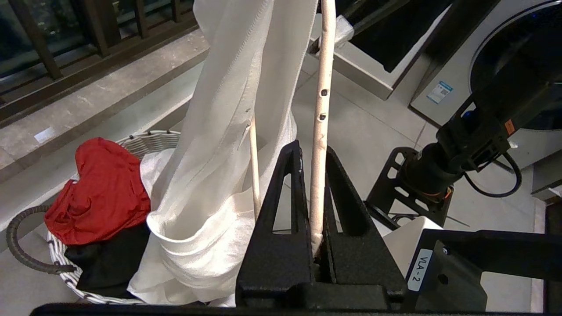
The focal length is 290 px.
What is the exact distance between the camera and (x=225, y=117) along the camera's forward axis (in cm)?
15.6

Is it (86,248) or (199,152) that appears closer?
(199,152)

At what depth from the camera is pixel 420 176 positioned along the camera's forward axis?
1.796 ft

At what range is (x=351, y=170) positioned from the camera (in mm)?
1177

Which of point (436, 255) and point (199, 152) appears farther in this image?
point (436, 255)

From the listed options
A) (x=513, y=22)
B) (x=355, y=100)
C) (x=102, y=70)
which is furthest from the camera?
(x=355, y=100)

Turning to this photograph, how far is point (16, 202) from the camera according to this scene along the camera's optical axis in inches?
28.11

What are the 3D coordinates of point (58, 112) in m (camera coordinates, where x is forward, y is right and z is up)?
(0.700, -0.550, 0.123)

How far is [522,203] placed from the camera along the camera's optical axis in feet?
4.517

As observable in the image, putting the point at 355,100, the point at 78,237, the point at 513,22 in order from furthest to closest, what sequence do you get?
1. the point at 355,100
2. the point at 513,22
3. the point at 78,237

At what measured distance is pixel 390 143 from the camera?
51.77 inches

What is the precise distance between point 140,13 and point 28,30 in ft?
0.873

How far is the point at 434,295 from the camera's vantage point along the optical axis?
0.211 m

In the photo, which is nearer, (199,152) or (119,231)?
(199,152)

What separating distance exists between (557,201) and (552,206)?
0.031 m

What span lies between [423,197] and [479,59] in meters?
0.937

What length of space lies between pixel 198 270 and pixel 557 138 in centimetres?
171.2

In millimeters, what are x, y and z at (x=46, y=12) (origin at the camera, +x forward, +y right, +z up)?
(639, -527, 337)

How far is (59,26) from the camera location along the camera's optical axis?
2.247 feet

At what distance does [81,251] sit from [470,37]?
4.720 feet

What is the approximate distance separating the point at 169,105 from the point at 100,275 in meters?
0.659

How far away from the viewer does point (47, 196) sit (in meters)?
0.783

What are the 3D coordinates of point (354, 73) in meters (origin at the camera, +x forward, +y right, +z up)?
(1.428, 0.377, 0.445)
